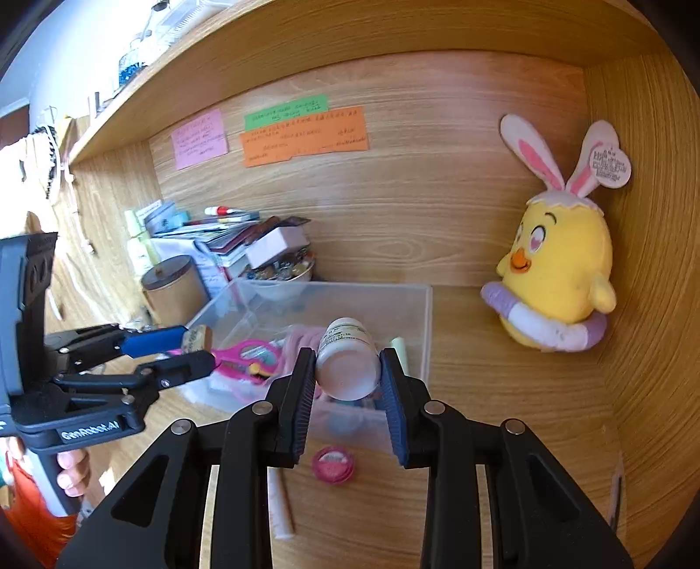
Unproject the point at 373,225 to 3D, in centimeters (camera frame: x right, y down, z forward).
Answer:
(4.2, -9.7, 39.3)

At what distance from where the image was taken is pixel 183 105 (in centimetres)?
29.4

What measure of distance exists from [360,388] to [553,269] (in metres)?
0.219

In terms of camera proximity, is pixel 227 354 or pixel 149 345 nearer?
pixel 149 345

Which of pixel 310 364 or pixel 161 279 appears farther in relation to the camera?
pixel 161 279

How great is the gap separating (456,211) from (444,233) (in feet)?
0.121

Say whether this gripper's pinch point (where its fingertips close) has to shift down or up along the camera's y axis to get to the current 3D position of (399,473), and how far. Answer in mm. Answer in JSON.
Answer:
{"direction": "down", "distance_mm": 116}

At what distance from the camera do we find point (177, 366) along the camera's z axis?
0.132 m

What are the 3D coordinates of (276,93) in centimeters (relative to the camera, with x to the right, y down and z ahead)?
(-10.2, -29.3, 31.4)

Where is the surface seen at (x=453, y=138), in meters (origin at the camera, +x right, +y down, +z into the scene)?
(0.139, -0.195, 0.290)

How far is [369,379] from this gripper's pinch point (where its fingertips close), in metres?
0.021

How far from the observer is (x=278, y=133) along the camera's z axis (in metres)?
0.354

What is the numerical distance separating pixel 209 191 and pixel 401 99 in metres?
0.376

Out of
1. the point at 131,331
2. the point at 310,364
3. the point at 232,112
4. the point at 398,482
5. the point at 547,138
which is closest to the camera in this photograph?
the point at 310,364

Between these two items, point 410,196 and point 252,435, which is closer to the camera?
point 252,435

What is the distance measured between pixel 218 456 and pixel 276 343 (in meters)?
0.217

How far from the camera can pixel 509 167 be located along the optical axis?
0.282m

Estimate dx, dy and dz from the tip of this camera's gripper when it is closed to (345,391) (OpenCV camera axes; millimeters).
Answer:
(-1, 6, -19)

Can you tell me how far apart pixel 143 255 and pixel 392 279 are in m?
0.412

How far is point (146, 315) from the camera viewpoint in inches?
17.27

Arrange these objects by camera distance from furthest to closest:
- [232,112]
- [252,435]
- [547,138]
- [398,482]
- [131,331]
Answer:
[232,112]
[547,138]
[398,482]
[131,331]
[252,435]

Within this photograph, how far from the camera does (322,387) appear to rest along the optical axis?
0.365 ft

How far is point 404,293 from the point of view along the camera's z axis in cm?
29.1

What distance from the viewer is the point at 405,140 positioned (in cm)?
31.2

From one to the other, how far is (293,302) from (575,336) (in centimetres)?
32.7

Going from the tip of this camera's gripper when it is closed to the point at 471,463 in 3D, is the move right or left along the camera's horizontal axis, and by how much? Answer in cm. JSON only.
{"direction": "right", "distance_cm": 3.0}

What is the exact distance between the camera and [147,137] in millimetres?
387
